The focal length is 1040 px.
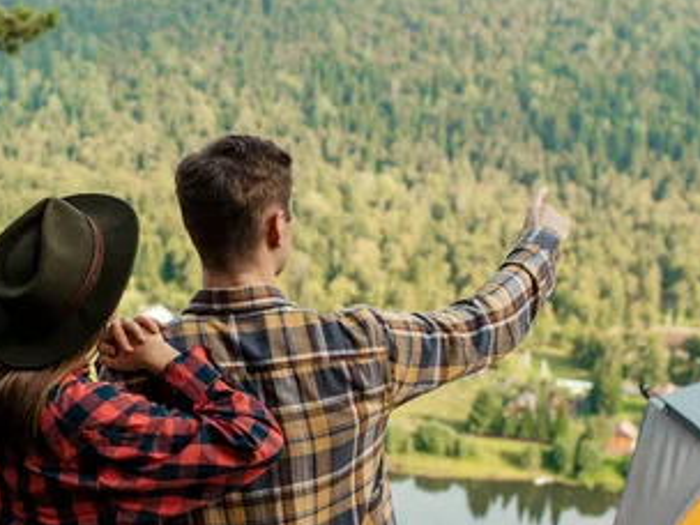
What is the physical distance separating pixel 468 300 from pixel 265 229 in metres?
0.29

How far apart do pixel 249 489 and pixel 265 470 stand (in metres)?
0.04

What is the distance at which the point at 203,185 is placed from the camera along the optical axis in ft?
4.11

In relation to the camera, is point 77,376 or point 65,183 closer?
point 77,376

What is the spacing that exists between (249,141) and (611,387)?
55.3 m

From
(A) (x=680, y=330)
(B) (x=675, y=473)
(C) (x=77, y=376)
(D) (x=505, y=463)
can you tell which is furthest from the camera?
(A) (x=680, y=330)

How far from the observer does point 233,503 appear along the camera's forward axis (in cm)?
123

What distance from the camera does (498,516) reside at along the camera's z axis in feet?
145

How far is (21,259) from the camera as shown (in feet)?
3.97

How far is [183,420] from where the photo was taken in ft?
3.71

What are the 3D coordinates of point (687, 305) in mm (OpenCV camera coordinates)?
(22710, 2918, 72064)

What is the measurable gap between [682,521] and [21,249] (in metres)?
2.87

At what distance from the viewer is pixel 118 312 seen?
1247 mm

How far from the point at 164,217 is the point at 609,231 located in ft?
121

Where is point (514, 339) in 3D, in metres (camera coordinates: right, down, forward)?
(0.22, 0.10, 1.41)

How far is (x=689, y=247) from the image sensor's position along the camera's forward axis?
258ft

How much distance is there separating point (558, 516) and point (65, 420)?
4566 centimetres

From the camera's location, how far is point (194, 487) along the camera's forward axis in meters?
1.14

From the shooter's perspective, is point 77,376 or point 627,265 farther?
point 627,265

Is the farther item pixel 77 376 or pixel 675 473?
pixel 675 473

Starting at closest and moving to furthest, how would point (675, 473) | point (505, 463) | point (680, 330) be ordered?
point (675, 473)
point (505, 463)
point (680, 330)

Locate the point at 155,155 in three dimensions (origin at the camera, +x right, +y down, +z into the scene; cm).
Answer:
(-1494, -821, 7897)

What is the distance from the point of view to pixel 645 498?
13.1 feet
